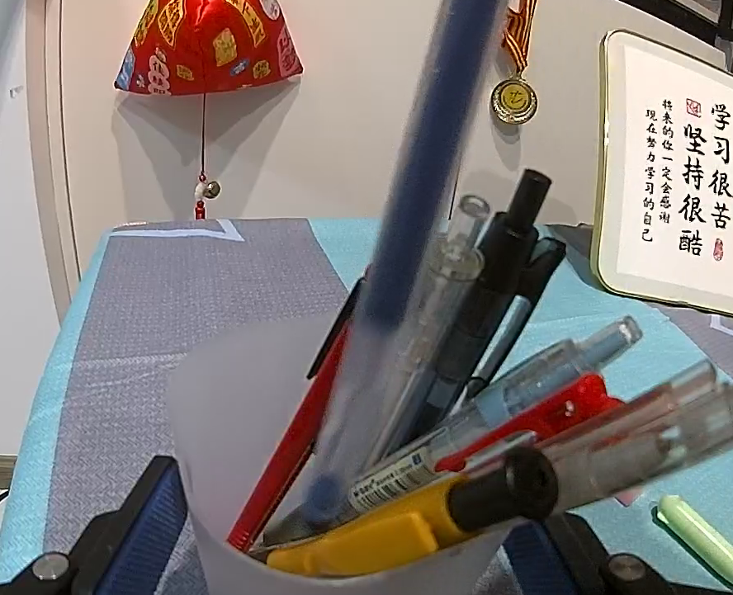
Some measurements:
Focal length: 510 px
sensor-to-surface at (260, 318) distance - 288 millimeters
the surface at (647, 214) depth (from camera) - 378 millimeters
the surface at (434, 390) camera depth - 87 millimeters
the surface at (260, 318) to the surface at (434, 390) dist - 213 millimeters
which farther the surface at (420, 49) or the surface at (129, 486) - The surface at (420, 49)
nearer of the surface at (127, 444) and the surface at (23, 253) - The surface at (127, 444)
